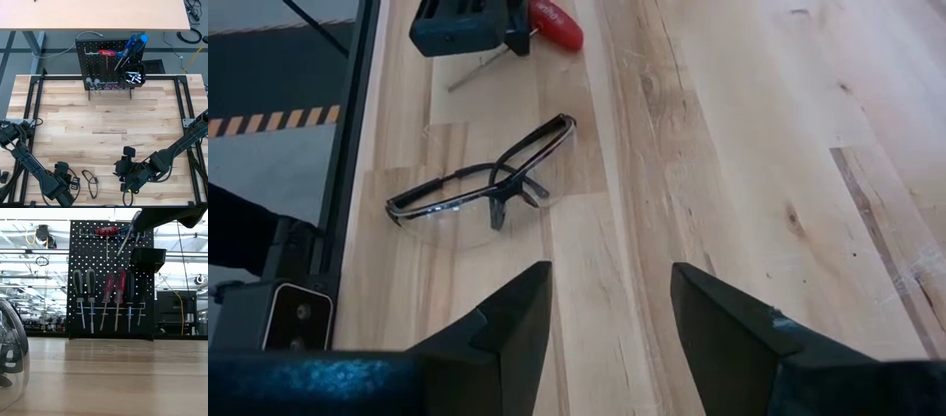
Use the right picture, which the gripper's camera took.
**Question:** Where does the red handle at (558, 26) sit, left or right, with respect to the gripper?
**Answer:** left

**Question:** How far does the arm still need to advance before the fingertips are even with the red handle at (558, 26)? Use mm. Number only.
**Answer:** 258

